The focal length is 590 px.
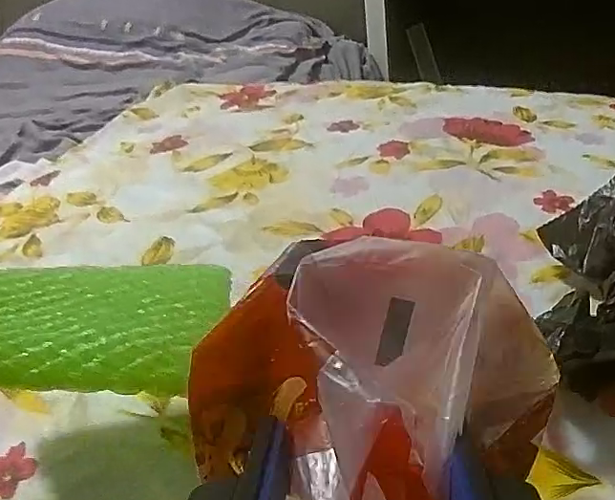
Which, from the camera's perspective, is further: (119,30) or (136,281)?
(119,30)

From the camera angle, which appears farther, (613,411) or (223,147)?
(223,147)

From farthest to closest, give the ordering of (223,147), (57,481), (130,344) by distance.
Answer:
(223,147) > (57,481) > (130,344)

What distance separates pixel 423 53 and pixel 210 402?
158.2 cm

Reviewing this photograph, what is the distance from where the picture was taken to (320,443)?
11.0cm

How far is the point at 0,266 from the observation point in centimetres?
38.2

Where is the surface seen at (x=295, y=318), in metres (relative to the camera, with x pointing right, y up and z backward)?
(-0.002, -0.014, -0.117)

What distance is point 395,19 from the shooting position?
4.589 ft

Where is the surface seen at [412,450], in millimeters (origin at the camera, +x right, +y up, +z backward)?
(19, -36, -101)

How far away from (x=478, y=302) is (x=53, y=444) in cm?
20.4

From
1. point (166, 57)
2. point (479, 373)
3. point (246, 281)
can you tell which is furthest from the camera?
point (166, 57)

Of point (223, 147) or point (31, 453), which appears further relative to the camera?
point (223, 147)

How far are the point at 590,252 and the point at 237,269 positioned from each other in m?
0.19

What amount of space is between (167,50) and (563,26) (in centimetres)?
103.9

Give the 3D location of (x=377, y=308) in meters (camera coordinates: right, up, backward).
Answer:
(0.014, -0.011, -0.114)

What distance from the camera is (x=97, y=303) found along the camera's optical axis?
20.6 cm

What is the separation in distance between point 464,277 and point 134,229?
0.32 m

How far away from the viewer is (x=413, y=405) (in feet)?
0.34

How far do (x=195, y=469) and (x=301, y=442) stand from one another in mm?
122

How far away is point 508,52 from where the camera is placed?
150.1cm

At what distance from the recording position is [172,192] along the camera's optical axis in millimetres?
443

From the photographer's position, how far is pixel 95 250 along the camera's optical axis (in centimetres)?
38.2

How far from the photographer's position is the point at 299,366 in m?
0.12
